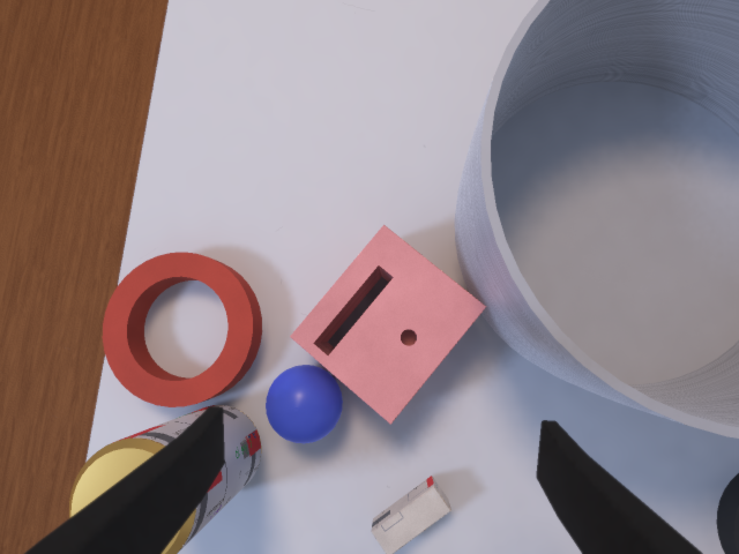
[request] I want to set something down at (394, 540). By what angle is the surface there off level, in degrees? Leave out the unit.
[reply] 0
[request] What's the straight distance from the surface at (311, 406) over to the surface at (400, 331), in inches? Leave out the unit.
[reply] 3
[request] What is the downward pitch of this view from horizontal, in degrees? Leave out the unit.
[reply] 82
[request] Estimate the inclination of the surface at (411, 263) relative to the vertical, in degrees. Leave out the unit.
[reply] 90
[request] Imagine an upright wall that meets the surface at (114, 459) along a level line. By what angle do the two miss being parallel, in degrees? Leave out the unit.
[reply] 90
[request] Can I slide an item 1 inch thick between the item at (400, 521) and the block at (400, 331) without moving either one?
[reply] yep
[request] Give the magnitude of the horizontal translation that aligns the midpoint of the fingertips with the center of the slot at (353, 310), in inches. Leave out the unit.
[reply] 2
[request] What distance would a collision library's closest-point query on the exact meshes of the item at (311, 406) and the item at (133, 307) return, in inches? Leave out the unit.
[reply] 1
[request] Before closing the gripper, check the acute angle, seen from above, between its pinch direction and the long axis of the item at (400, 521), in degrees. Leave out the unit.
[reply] 38
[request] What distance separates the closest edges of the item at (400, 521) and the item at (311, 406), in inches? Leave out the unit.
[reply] 3
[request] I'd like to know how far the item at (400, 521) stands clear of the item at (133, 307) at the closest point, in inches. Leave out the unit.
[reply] 6
